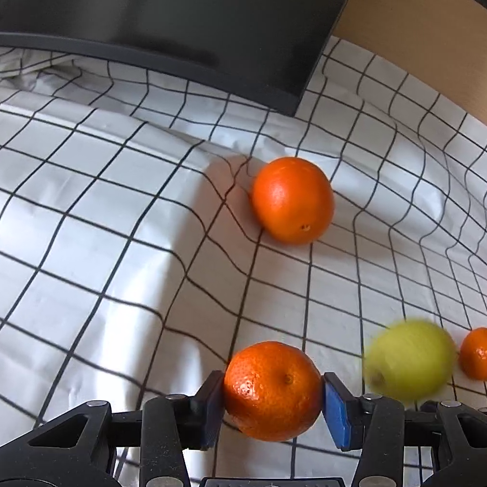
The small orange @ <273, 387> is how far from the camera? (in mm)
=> It's about 126 mm away.
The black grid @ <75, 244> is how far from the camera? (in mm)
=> It's about 194 mm away.
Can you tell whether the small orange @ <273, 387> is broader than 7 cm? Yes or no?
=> No.
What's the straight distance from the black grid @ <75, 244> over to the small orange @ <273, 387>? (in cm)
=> About 15 cm, straight-line.
